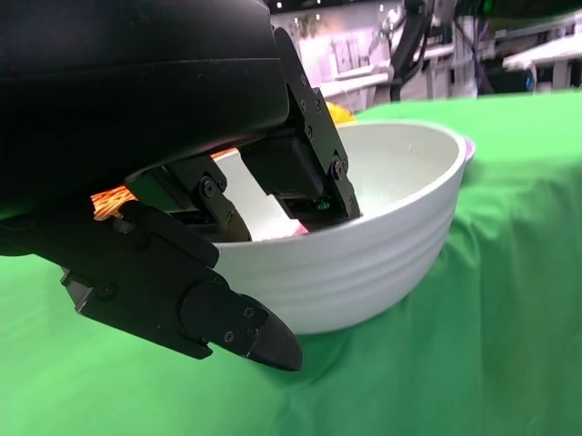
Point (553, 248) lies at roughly 34.1 centimeters from the camera.
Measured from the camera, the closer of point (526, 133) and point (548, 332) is point (548, 332).
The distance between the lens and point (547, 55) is 126.8 centimeters.
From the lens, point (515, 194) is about 32.9 centimeters away.
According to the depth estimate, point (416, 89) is 306.0 centimeters from the camera.
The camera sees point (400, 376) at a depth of 22.3 centimeters.
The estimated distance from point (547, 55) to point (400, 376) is 150.9 centimeters.
